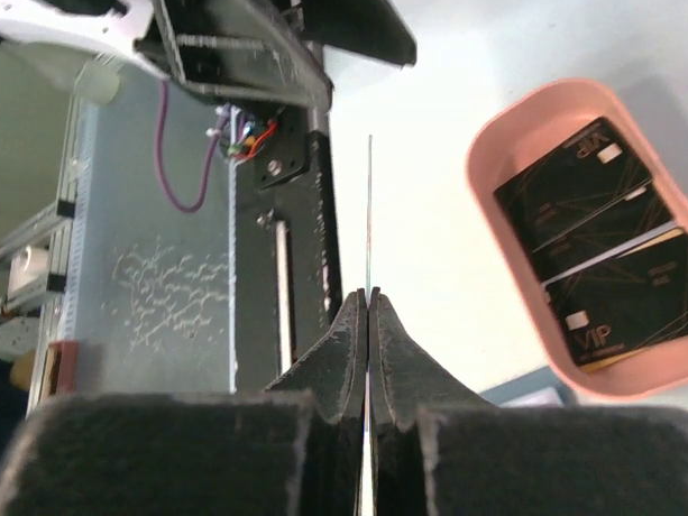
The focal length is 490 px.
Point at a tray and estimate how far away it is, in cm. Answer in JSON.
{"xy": [478, 192], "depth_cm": 32.5}
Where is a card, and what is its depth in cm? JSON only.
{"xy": [369, 208], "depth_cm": 42.1}
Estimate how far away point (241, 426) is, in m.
0.032
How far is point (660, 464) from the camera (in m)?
0.031
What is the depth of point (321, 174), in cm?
46.3
